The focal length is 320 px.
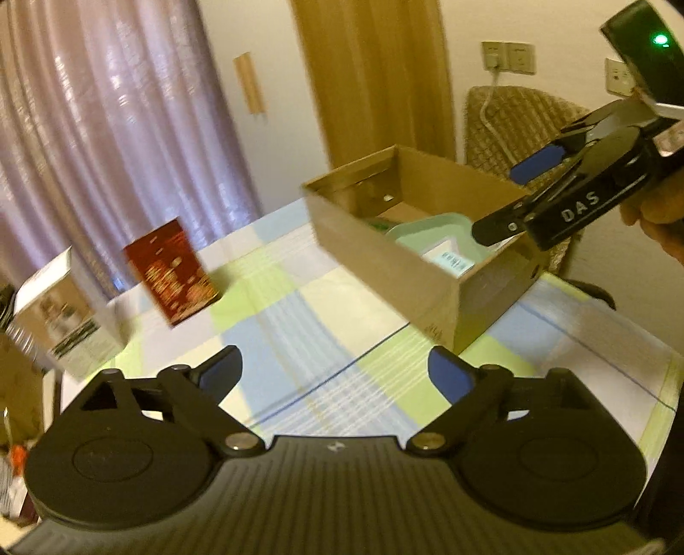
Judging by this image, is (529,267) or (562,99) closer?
(529,267)

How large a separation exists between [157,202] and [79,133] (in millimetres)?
520

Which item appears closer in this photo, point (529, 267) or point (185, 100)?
point (529, 267)

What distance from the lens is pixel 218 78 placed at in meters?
1.13

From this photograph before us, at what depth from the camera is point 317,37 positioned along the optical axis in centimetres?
57.3

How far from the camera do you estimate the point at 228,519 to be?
37mm

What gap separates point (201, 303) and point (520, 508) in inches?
20.84

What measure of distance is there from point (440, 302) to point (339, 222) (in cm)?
18.8

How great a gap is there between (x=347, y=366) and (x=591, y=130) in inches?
13.72

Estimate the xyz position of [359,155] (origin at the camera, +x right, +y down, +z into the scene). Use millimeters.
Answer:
(61, -306, 791)

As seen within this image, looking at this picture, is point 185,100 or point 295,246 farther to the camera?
point 185,100

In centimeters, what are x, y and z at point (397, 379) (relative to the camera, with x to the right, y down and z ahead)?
(7.1, 12.3, 34.6)

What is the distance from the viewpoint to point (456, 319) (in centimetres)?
30.2

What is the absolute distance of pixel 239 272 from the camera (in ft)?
1.88

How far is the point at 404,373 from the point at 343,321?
0.12m

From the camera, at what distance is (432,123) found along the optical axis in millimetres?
880

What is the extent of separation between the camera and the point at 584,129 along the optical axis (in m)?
0.15

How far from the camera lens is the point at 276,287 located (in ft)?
1.69

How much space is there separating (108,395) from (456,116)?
43.20 inches

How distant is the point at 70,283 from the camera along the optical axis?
0.36m

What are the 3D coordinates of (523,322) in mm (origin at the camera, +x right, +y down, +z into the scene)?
(242, 66, 357)

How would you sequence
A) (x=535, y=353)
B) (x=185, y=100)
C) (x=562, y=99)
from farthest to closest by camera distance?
(x=185, y=100) → (x=562, y=99) → (x=535, y=353)

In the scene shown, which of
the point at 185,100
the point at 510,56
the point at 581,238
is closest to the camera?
the point at 510,56
